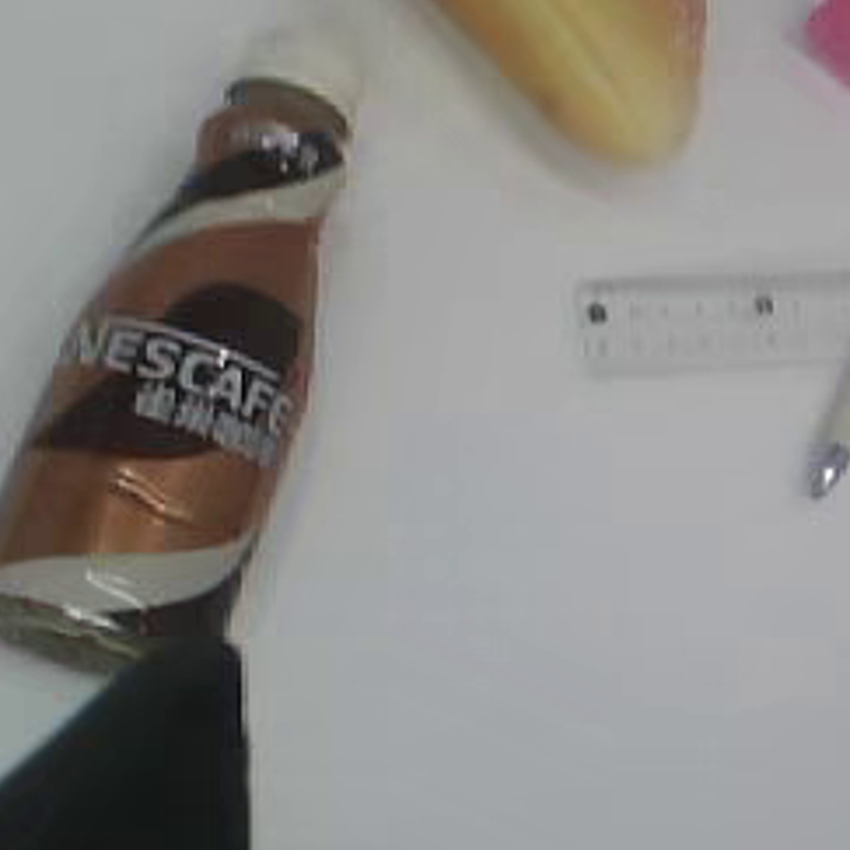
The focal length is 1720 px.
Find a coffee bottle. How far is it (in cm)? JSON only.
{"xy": [127, 522], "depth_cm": 36.7}
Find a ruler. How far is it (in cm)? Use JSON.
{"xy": [655, 323], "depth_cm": 48.8}
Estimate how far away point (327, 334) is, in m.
0.456
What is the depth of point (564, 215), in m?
0.491
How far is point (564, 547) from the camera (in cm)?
45.8
